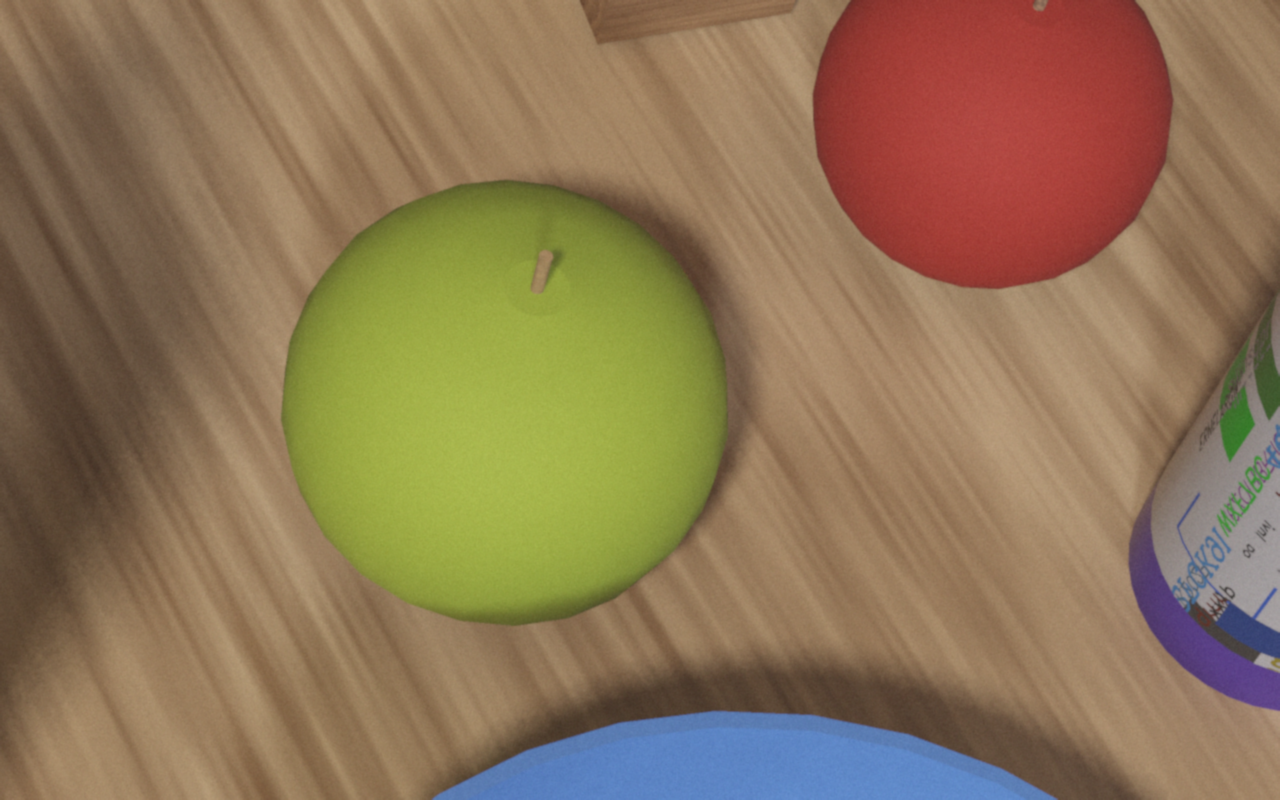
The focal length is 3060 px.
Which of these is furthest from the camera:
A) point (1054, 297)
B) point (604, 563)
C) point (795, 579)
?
point (1054, 297)

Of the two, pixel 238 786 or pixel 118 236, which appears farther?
pixel 118 236

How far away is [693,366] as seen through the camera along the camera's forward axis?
0.557 m

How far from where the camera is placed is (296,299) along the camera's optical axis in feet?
2.063

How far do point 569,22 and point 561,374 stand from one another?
0.162 meters

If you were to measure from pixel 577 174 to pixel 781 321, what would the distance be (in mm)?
55

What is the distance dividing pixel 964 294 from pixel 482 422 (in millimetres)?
159

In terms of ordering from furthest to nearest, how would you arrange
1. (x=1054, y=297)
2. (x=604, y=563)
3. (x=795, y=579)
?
(x=1054, y=297)
(x=795, y=579)
(x=604, y=563)

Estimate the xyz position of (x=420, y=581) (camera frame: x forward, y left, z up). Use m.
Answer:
(0.556, 0.040, -0.033)

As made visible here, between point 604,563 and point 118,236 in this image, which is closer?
point 604,563

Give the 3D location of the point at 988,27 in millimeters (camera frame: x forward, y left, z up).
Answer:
(611, -70, 74)

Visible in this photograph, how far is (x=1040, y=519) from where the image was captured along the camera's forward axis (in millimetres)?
633

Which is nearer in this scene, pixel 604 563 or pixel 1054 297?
pixel 604 563

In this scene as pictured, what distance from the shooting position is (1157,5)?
0.716 metres

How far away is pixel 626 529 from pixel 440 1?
0.568 feet

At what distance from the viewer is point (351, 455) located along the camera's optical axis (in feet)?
1.794

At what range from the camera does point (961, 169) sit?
2.005 ft

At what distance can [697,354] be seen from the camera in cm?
55.9

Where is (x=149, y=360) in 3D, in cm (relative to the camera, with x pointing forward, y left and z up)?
(61.5, 9.8, 0.8)

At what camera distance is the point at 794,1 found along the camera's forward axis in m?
0.688

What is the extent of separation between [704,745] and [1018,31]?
6.76 inches

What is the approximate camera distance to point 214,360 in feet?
2.025

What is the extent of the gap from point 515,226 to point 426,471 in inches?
1.92
